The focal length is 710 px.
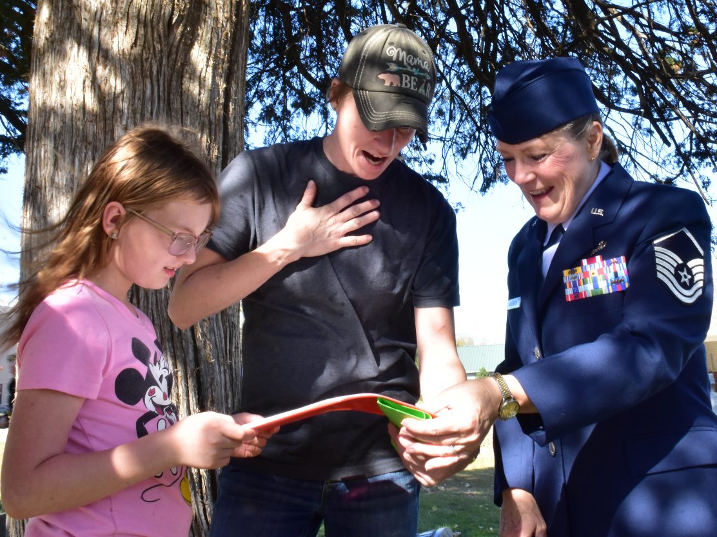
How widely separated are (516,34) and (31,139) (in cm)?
508

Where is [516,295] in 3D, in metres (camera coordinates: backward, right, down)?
(-2.27, 0.51, 0.09)

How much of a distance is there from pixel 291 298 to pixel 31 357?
2.44 ft

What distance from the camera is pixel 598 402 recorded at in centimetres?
172

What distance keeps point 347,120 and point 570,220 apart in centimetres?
75

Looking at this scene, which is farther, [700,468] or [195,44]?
[195,44]

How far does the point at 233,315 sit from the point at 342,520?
143 centimetres

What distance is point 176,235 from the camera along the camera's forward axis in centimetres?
185

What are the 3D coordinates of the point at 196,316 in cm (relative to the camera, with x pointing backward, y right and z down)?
(-209, -48, 14)

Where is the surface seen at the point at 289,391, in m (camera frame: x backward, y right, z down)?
(-2.02, -0.20, 0.35)

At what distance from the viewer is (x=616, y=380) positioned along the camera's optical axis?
1695mm

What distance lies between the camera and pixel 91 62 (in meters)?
2.94

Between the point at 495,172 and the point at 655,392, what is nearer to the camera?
the point at 655,392

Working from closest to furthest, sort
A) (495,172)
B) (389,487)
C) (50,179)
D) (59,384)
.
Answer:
1. (59,384)
2. (389,487)
3. (50,179)
4. (495,172)

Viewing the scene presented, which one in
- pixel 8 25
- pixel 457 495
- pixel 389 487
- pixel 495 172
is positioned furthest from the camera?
pixel 457 495

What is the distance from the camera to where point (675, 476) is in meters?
1.74

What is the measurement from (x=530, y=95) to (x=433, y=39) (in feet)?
16.8

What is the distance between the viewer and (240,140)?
336cm

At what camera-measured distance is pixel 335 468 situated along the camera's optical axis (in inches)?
78.9

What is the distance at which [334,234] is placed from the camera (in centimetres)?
207

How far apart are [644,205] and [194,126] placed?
1945 mm

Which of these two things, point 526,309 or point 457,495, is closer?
point 526,309

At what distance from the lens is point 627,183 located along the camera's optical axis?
2.03 meters
